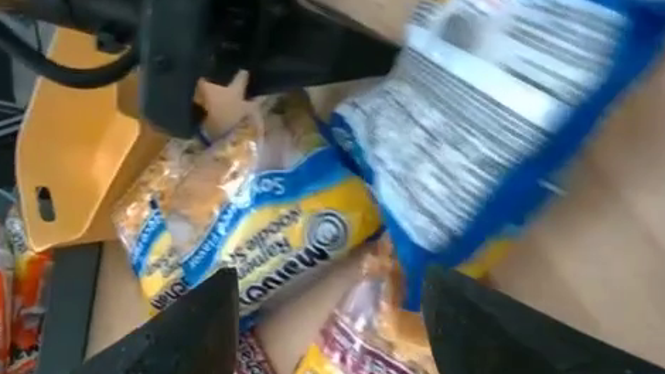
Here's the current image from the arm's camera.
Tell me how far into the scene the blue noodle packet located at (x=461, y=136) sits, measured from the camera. 17.3 centimetres.
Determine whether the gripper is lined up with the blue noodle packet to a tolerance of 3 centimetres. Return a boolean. False
